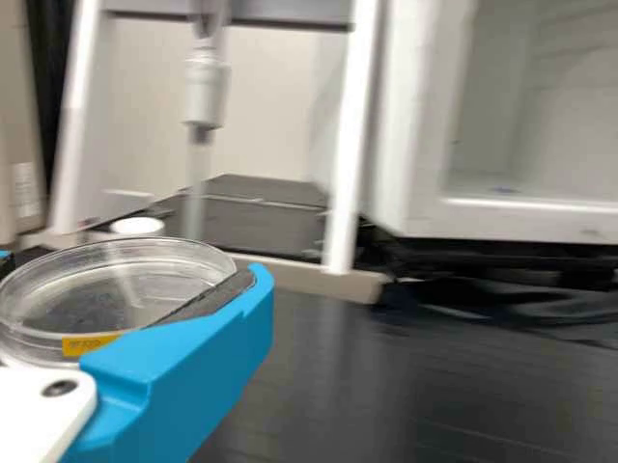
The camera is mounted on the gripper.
sensor-to-spot at pixel <393, 163> distance: 32.6 cm.
sensor-to-spot at pixel <468, 422> distance: 21.1 cm.
sensor-to-spot at pixel <147, 103> distance: 106.5 cm.
sensor-to-spot at pixel <172, 62> distance: 103.1 cm.
sensor-to-spot at pixel <306, 57> distance: 99.7 cm.
sensor-to-spot at pixel <119, 16> distance: 41.4 cm.
